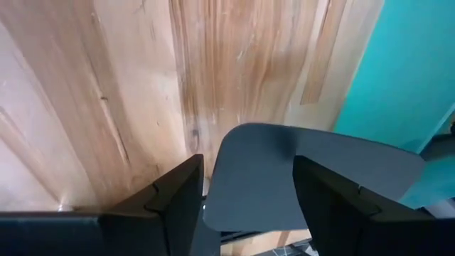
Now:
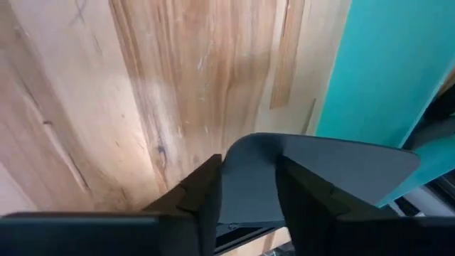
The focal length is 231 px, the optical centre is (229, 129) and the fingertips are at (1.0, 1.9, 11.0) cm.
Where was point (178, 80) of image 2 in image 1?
[218, 69]
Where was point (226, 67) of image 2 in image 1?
[263, 60]
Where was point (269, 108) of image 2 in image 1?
[300, 103]
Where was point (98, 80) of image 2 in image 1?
[149, 64]
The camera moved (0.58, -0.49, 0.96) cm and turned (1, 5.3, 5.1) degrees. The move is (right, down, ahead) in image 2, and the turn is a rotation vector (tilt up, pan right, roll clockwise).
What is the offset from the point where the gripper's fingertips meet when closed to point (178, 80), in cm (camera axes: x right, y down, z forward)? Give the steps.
Same point in image 1: (218, 69)
Lens distortion: small
Corrected for the turn = (218, 69) rotated by (-1, -5.3, -5.1) degrees = (191, 75)
Disparity in x = 191 - 178 = 13 px
Pixels from centre = 191 - 229 = -38 px
Depth = (focal length × move right - pixels from centre × move ahead) / disparity = (231 × 0.58 - (-38) × 0.96) / 13 = (133.98 - (-36.48)) / 13 = 170.46 / 13 = 13.1 cm
Right of the camera = (x - centre x) × depth / focal length = (178 - 229) × 13.1 / 231 = -2.9 cm
Down from the camera = (y - centre y) × depth / focal length = (80 - 129) × 13.1 / 231 = -2.8 cm
Offset = (right, down, depth) - fingertips = (-2.9, -2.8, 13.1) - (1.0, 1.9, 11.0) = (-3.9, -4.7, 2.1) cm
Between the fingers? no
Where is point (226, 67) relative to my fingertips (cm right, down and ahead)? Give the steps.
Same point in image 1: (263, 60)
Lens distortion: small
Corrected for the turn = (263, 60) rotated by (-1, -5.3, -5.1) degrees = (235, 63)
Disparity in x = 235 - 226 = 9 px, too small to triangulate
Depth ≈ 13.2 cm
Right of the camera = (x - centre x) × depth / focal length = (226 - 229) × 13.2 / 231 = -0.2 cm
Down from the camera = (y - centre y) × depth / focal length = (67 - 129) × 13.2 / 231 = -3.5 cm
Offset = (right, down, depth) - fingertips = (-0.2, -3.5, 13.2) - (1.0, 1.9, 11.0) = (-1.2, -5.4, 2.2) cm
Between the fingers? no
